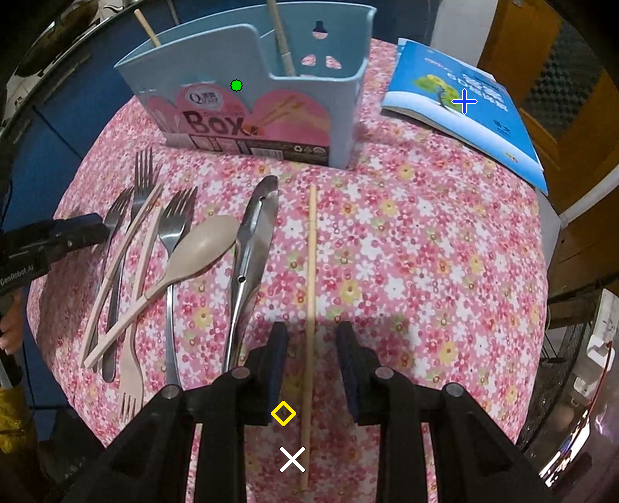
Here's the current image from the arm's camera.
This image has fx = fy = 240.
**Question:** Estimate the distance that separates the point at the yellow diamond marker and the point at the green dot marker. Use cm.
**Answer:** 18.7 cm

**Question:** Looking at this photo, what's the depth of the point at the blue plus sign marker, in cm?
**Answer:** 17.4 cm

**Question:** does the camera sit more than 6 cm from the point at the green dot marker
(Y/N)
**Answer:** Y

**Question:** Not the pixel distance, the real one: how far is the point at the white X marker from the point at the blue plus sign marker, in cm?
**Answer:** 35.8 cm

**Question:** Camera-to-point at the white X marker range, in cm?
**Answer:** 10.3 cm

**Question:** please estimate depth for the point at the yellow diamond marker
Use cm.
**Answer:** 11.3 cm

